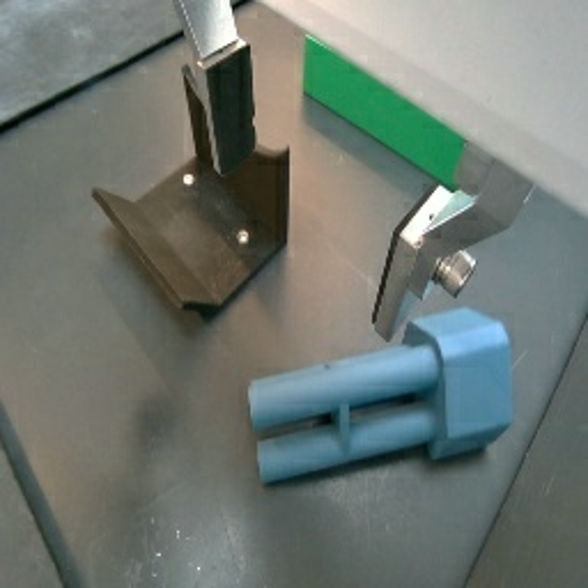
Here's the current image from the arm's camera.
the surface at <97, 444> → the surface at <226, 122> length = 18.0 centimetres.
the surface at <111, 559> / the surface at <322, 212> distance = 25.0 centimetres.
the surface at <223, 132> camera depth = 15.5 centimetres.
